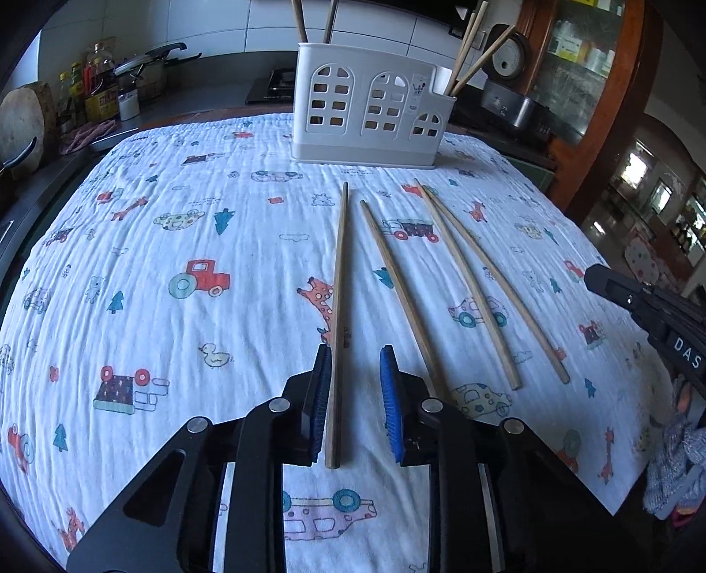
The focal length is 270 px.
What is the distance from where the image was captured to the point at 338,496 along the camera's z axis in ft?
0.327

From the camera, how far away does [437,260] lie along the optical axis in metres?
0.212

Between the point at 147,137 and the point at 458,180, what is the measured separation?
522 millimetres

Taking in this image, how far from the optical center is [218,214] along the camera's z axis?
208mm

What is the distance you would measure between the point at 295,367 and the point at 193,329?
0.066 m

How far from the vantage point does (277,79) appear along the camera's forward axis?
61.4 cm

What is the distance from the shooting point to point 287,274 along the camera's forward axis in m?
0.179

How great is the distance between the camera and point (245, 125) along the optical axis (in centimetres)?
36.3

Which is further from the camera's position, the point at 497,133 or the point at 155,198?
the point at 497,133

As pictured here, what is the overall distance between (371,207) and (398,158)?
0.392ft

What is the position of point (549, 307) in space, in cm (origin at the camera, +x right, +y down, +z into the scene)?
(17.8, 2.1, 20.5)

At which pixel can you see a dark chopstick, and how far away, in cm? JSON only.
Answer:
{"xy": [339, 304], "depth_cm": 16.7}

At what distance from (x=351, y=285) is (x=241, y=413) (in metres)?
0.106

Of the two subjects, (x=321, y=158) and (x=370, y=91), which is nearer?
(x=370, y=91)

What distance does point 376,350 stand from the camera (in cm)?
15.5

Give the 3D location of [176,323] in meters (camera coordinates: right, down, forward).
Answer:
(-0.110, 0.024, 0.140)

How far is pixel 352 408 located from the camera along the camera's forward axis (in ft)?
0.428

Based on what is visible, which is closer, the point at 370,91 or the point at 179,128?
the point at 370,91

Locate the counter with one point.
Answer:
(138, 121)
